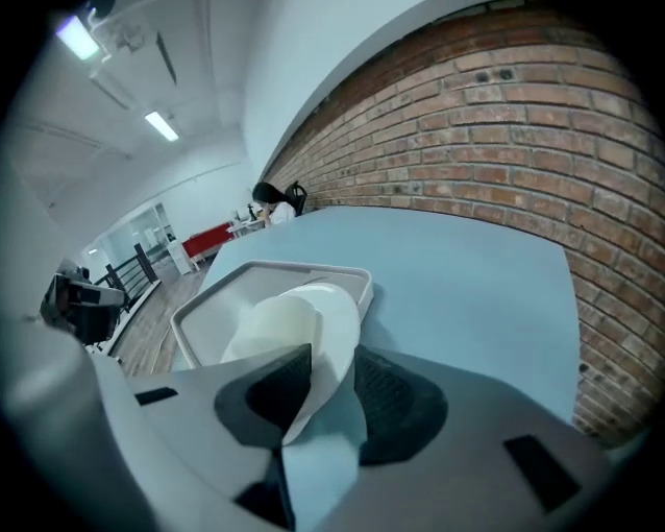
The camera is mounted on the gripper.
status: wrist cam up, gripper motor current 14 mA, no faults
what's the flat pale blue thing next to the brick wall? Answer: It's a tabletop.
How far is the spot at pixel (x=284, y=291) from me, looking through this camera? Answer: 24.6 cm.
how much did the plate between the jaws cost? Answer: Can't tell from a photo.
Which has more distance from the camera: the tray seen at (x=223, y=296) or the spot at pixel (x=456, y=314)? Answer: The tray seen at (x=223, y=296).
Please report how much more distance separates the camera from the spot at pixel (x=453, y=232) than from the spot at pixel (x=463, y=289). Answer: 16.8 cm.
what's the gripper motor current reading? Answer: The gripper motor current is 14 mA.
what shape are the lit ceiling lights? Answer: They're rectangular.
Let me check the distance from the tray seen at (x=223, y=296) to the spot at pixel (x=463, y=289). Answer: 41.5 cm.
